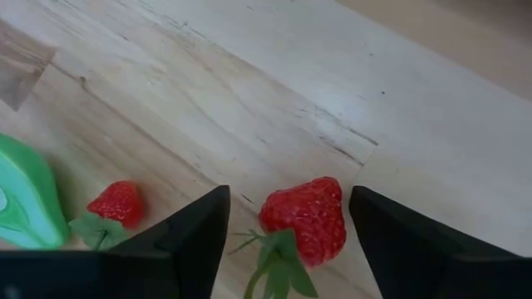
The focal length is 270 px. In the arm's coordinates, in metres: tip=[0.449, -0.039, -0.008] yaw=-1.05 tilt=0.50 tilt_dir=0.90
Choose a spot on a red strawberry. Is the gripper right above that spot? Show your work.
Red strawberry: at (303, 218)
Spot straight below the gripper: (293, 197)
Gap right in the picture ~ 0.005 m
Gap up in the picture ~ -0.005 m
Picture right, in the arm's axes = (cos(yaw), sin(yaw)) = (cos(-1.05), sin(-1.05)) = (0.498, -0.867)
Picture up, in the arm's axes = (-sin(yaw), cos(yaw)) = (0.867, 0.498)
Move = gap right * picture right + gap up * picture up = 0.005 * (0.498, -0.867) + (-0.005) * (0.867, 0.498) = (-0.002, -0.007) m
Goal = tip + move = (0.449, -0.039) + (-0.002, -0.007) = (0.447, -0.046) m
Length of the move = sqrt((-0.002)**2 + (-0.007)**2) = 0.007 m
Lined up (within 0.02 m)? 0.007 < 0.02, so yes
